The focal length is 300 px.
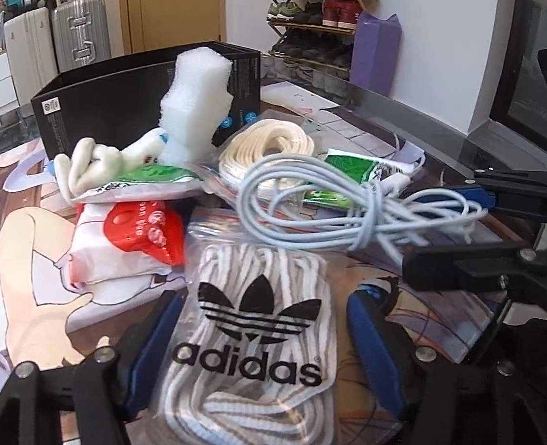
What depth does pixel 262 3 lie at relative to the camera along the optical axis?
1841 mm

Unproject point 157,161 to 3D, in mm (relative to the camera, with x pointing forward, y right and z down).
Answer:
(184, -77, -41)

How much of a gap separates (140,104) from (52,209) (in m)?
0.100

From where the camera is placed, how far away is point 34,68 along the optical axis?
1.124 m

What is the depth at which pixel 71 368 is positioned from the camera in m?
0.063

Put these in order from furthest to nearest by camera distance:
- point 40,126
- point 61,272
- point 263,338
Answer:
point 40,126
point 61,272
point 263,338

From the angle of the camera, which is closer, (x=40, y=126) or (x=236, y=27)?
(x=40, y=126)

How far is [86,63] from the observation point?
1.339 meters

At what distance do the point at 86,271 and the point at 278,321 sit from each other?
9.5 centimetres

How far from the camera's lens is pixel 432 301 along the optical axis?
133 mm

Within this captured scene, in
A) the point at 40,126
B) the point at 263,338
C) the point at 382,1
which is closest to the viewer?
the point at 263,338

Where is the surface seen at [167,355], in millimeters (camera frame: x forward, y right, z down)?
(85, -34, 43)

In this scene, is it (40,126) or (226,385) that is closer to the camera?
(226,385)

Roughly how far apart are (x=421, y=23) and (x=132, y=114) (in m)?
1.577

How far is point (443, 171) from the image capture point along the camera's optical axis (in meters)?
0.233

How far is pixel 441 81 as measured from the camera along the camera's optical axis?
1229mm

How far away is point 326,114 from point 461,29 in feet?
4.455

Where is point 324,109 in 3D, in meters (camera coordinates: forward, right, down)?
(0.318, 0.058, -0.128)

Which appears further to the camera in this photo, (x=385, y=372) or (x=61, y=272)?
(x=61, y=272)

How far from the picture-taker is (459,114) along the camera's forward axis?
4.112 ft

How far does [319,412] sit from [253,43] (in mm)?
2583

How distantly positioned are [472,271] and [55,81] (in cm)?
32.9

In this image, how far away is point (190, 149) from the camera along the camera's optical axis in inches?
6.70
